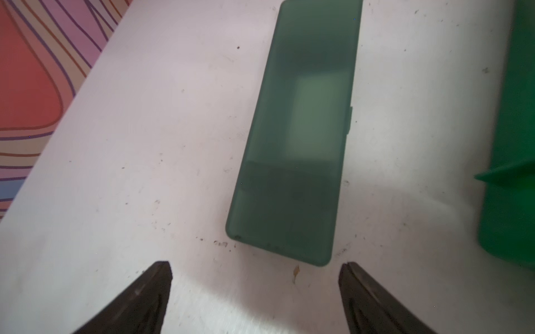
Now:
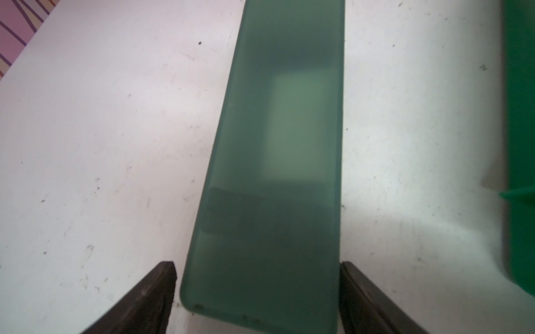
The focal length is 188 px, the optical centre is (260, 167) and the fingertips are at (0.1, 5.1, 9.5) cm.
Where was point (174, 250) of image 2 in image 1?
[217, 206]
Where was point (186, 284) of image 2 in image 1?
[229, 222]
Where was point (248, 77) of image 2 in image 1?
[277, 78]
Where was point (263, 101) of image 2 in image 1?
[288, 98]
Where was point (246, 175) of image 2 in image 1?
[273, 154]
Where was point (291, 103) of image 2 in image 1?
[311, 99]
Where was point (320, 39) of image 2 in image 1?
[339, 46]
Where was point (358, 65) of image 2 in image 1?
[371, 67]
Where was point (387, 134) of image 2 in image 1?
[390, 127]
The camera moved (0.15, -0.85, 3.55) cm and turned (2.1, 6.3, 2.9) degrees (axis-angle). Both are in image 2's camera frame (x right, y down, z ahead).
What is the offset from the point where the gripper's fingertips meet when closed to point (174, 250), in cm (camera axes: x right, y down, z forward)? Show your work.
Match in image 1: (217, 206)
Lens distortion: small, but non-square pixels can throw off triangulation
Depth by eye ≈ 11.3 cm
Right of the camera ≈ -5.2 cm
Down from the camera ≈ 4.7 cm
From the fingertips = (right, down, depth) − fingertips = (-5.2, 4.7, 11.3) − (0.1, 5.1, 9.5) = (-5.3, -0.4, 1.8) cm
If I closed now, would that point be between the fingertips? no
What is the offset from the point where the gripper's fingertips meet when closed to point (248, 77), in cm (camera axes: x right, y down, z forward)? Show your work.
Match in image 1: (277, 78)
Lens distortion: small
With the camera's turn undone = (277, 78) rotated by (-2.1, -6.3, -2.9) degrees = (252, 86)
Shift in y = 86 − 77 = 9 px, too small to triangulate
Depth by eye ≈ 13.2 cm
Right of the camera ≈ -0.8 cm
Down from the camera ≈ -5.9 cm
From the fingertips = (right, down, depth) − fingertips = (-0.8, -5.9, 13.2) − (0.1, 5.1, 9.5) = (-0.9, -11.0, 3.7) cm
If I closed now, would that point be between the fingertips? no
